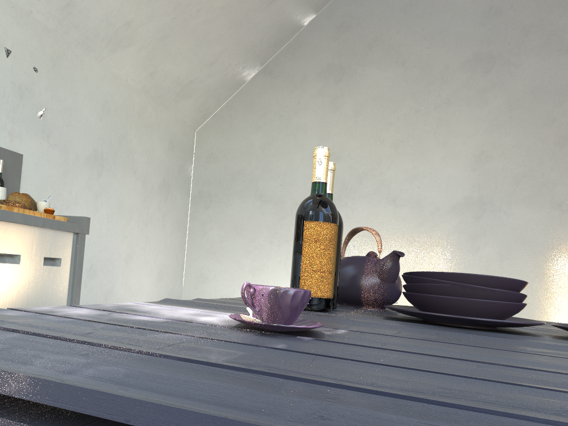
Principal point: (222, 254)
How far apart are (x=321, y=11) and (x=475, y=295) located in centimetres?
474

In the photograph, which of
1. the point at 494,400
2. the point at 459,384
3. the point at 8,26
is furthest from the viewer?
the point at 8,26

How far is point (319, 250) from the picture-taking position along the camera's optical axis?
980 mm

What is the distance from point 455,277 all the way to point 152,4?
11.1ft

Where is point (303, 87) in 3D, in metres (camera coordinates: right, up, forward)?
(0.82, 1.69, 4.90)

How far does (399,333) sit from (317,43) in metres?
4.78

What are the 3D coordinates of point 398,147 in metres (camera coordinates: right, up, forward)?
(1.64, 0.99, 4.52)

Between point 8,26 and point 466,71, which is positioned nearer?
point 8,26

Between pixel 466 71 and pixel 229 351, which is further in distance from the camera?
pixel 466 71

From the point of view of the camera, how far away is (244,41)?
4.55 m

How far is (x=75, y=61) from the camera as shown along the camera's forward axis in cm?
347

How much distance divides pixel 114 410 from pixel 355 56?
5087 millimetres

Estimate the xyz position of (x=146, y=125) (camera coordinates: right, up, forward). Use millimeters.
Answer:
(-692, 1169, 4385)

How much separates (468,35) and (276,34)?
1.74 m

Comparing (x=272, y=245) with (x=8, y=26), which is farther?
(x=272, y=245)

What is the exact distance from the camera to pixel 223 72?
4.76 m

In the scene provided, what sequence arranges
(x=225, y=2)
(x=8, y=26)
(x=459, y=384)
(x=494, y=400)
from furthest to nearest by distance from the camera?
(x=225, y=2), (x=8, y=26), (x=459, y=384), (x=494, y=400)

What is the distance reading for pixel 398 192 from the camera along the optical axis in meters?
4.49

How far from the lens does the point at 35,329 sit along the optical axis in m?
0.44

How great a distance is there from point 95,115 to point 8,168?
992 millimetres

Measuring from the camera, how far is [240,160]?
16.7 ft

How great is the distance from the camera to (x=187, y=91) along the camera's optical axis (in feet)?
15.3

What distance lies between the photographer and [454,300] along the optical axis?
90cm
